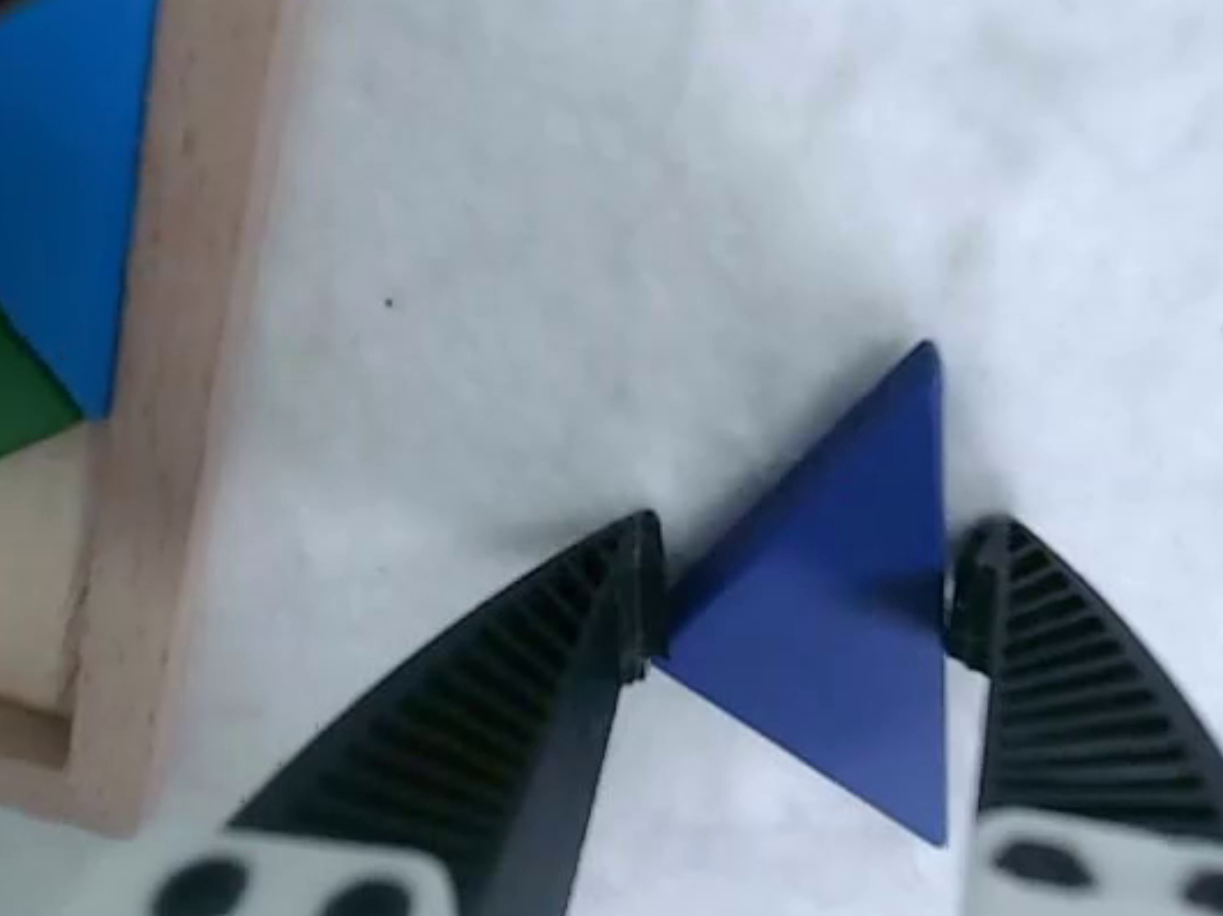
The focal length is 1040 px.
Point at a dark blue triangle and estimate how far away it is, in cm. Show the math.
Location: (838, 640)
Opposite edges: (672, 594), (942, 594)
Size in pixels = 942 − 672 = 270 px
Physical size ≈ 3.0 cm
Distance = focal length × physical size ÷ size in pixels = 1040 × 3.0 ÷ 270 = 11.6 cm
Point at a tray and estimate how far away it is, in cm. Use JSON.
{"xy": [206, 421], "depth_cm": 10.2}
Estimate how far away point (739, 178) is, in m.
0.097
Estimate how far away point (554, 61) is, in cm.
9.3
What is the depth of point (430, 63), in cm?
9.3
